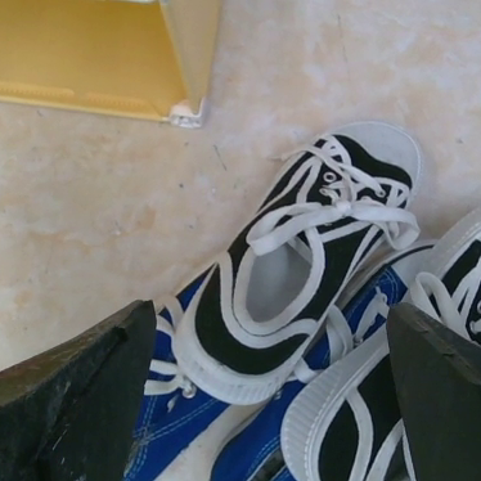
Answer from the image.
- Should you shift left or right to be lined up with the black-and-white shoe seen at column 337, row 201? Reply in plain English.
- Confirmed: right.
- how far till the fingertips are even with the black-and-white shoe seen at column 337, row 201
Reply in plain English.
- About 140 mm along the axis.
